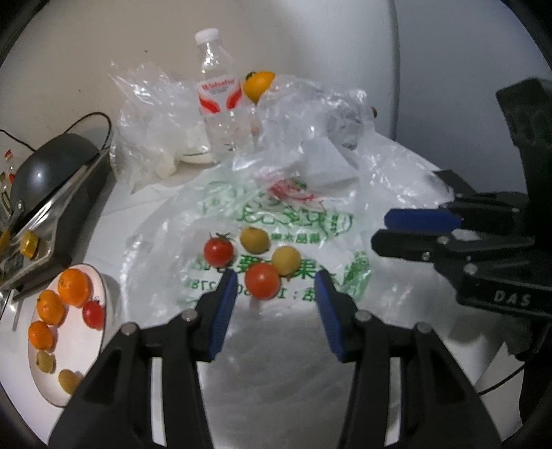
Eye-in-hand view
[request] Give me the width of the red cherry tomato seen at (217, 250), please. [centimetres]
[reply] 2.8
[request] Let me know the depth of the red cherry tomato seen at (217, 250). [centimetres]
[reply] 17.9
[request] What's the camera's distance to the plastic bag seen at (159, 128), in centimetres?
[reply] 23.7
